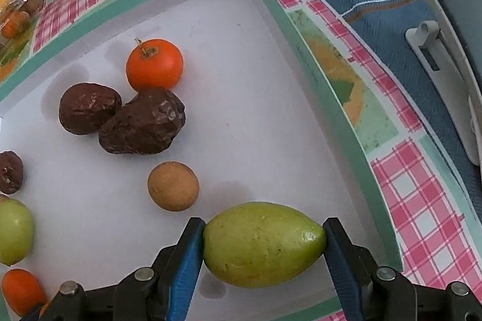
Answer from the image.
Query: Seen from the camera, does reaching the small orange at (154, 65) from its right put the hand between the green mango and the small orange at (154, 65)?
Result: Yes
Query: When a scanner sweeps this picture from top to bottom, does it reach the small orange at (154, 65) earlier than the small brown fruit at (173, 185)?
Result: Yes
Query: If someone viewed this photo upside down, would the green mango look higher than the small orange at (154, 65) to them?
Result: Yes
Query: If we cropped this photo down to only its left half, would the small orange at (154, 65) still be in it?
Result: Yes
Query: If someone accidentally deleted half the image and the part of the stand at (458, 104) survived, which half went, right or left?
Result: Left
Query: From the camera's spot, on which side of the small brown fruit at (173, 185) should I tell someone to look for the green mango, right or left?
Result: Right
